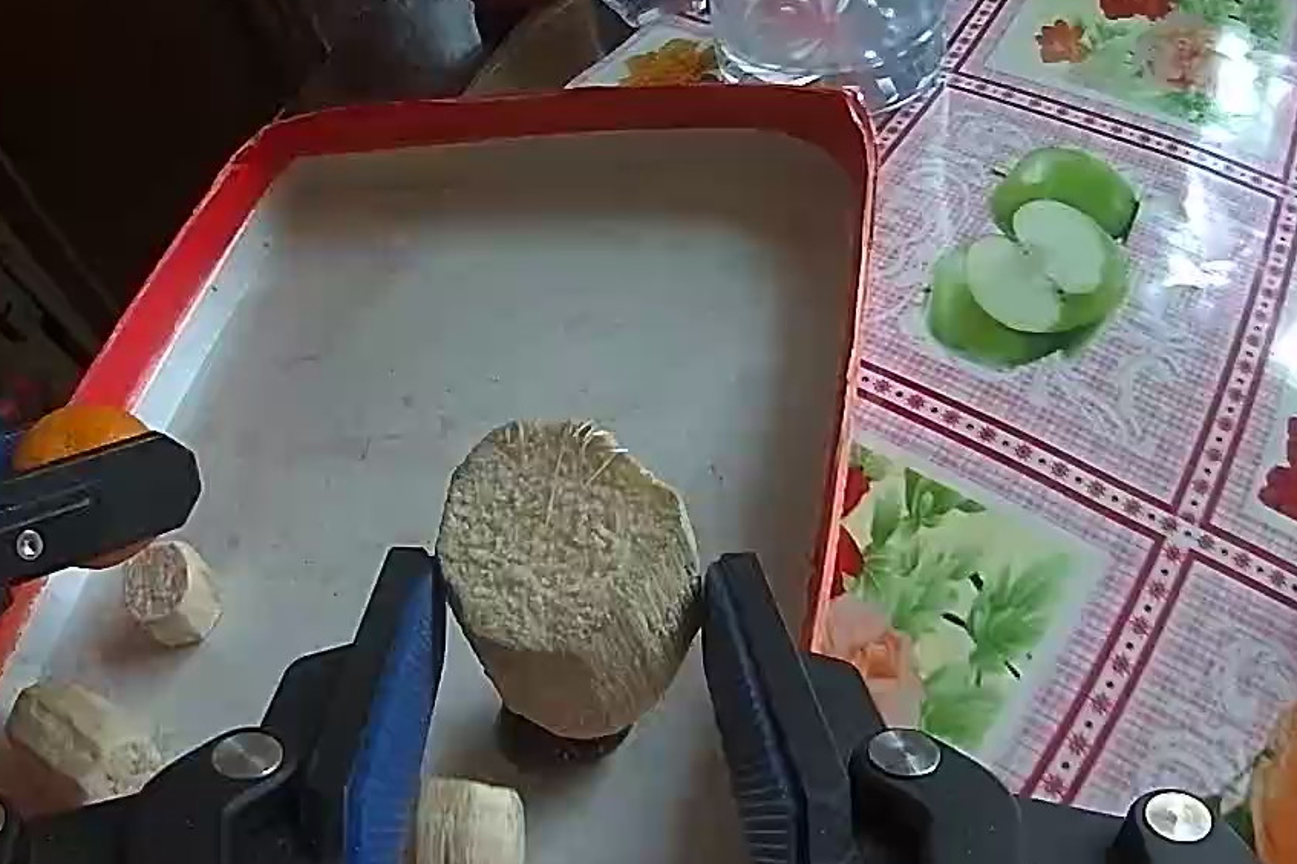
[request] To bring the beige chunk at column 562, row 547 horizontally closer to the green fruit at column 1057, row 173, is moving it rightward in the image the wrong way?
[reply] no
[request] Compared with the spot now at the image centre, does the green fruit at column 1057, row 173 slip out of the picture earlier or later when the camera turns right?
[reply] later
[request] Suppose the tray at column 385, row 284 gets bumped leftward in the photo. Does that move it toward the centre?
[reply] no
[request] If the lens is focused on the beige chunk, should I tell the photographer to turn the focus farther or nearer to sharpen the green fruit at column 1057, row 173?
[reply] farther
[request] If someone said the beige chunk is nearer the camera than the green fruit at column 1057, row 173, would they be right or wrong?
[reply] right
